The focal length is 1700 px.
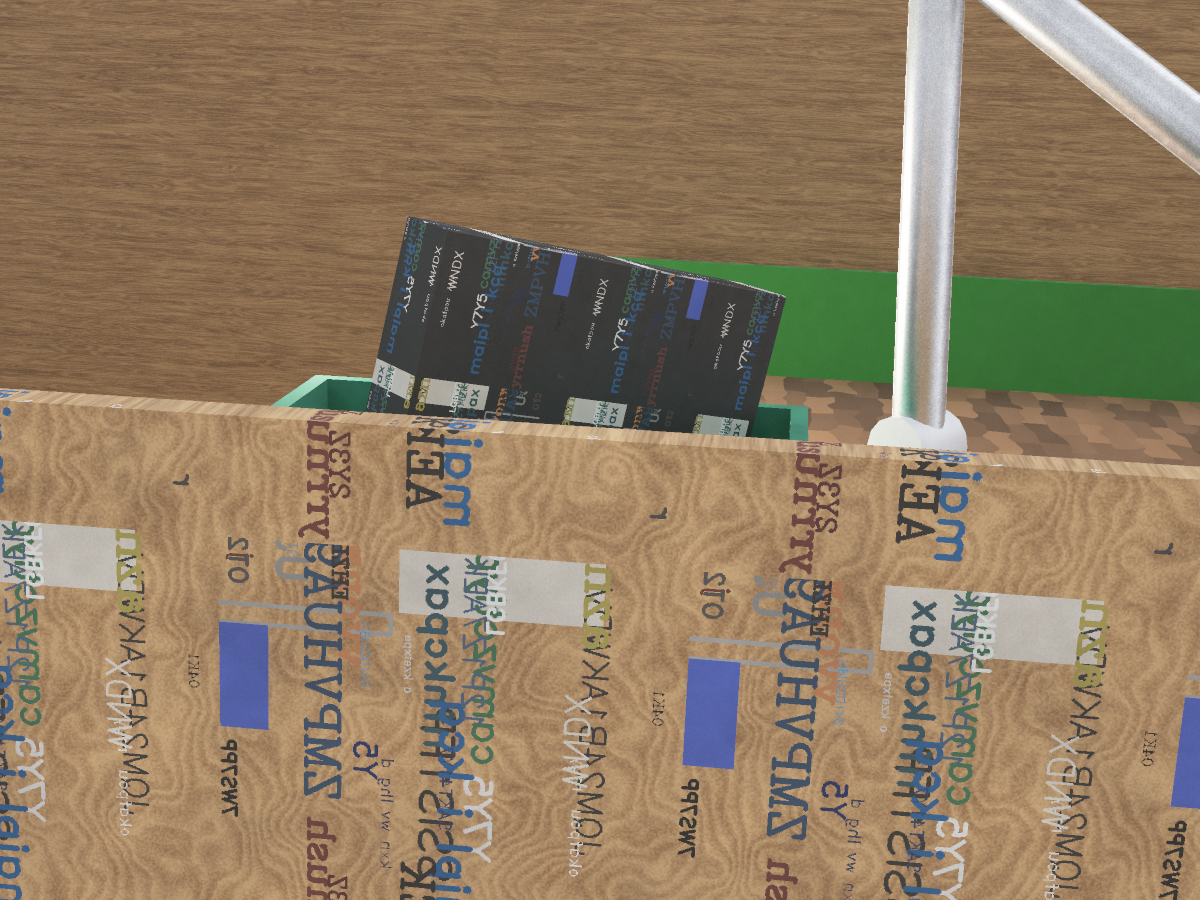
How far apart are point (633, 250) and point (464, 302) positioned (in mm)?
3176

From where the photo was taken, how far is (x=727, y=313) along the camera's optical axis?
1250 mm

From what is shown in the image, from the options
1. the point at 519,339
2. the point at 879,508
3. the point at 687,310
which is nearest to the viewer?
the point at 879,508

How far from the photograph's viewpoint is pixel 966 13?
400.5cm

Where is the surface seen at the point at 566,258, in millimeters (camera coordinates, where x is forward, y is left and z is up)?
(1152, 23, 130)

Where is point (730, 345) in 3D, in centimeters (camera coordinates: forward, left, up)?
(126.0, -9.7, 7.8)

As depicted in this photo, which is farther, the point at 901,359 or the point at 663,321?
the point at 901,359

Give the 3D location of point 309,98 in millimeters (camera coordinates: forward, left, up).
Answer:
(4299, 736, 891)

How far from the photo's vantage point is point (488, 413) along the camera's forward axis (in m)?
1.149

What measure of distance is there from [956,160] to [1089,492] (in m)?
0.807

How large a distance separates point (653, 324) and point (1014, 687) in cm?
62.9

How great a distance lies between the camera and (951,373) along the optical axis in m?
2.578

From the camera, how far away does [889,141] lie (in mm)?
4100

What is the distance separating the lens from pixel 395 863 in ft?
2.176

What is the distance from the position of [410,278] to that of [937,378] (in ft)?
1.579

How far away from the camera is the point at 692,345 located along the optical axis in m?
1.238

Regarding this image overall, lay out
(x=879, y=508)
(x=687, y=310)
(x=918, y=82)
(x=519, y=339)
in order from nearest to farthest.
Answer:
(x=879, y=508) < (x=519, y=339) < (x=687, y=310) < (x=918, y=82)

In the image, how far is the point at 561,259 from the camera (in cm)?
115.0

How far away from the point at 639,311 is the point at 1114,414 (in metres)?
1.424

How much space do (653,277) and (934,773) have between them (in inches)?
24.62

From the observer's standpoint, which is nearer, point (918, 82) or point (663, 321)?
point (663, 321)

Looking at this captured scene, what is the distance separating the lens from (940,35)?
132.7 centimetres

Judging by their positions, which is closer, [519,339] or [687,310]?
[519,339]
